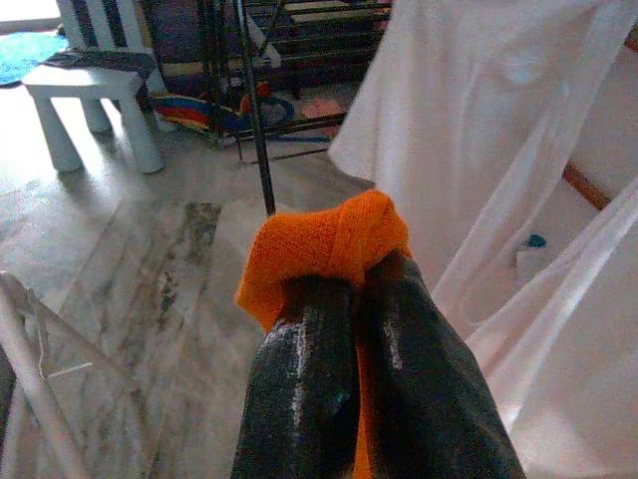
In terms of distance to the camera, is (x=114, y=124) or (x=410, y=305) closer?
(x=410, y=305)

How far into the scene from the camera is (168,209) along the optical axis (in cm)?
106.1

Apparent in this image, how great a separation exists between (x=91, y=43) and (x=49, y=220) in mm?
502

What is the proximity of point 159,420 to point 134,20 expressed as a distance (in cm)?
100.5

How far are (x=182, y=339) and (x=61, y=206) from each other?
0.547 m

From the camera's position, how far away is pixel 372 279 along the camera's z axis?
0.250 ft

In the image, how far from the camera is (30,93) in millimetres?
979

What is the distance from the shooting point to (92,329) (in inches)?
32.18

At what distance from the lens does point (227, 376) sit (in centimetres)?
76.9

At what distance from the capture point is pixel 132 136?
1.076 meters

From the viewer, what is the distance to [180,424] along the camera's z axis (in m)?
0.706

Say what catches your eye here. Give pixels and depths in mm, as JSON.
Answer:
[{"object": "orange cloth", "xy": [329, 239], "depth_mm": 72}]

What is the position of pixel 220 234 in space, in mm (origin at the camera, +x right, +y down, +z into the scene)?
(-252, -14, 1009)

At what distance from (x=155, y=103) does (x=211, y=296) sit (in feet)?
2.021

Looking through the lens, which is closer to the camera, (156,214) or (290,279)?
(290,279)

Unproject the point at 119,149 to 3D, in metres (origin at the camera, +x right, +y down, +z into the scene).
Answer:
(-0.621, -0.277, 1.228)

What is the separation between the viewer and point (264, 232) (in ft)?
0.247

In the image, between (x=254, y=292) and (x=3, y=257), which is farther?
(x=3, y=257)
